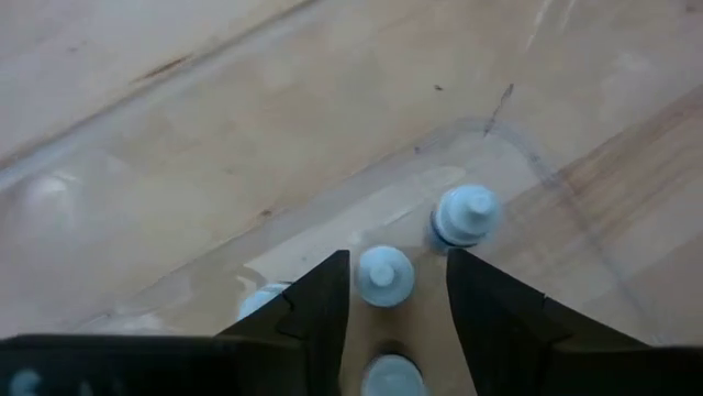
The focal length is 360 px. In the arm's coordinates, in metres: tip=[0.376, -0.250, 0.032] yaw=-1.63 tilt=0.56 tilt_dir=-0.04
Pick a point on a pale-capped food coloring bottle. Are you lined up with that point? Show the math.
Pale-capped food coloring bottle: pixel (383, 274)
Where the gripper would land: (387, 263)
Offset right in the picture ≈ -0.001 m
Offset up in the picture ≈ -0.003 m
Picture right, in the arm's axes = (cos(yaw), sin(yaw)) = (cos(-1.63), sin(-1.63)) = (-0.059, -0.998)
Picture up, in the arm's axes = (-sin(yaw), cos(yaw)) = (0.998, -0.059)
Move = offset right · picture right + offset up · picture up = -0.001 · (-0.059, -0.998) + (-0.003) · (0.998, -0.059) = (-0.003, 0.001) m
Goal = tip + move = (0.376, -0.250) + (-0.003, 0.001) = (0.373, -0.249) m
Distance to move = √((-0.003)² + 0.001²) = 0.003 m
Lined up (within 0.02 m)? 0.003 < 0.02, so yes
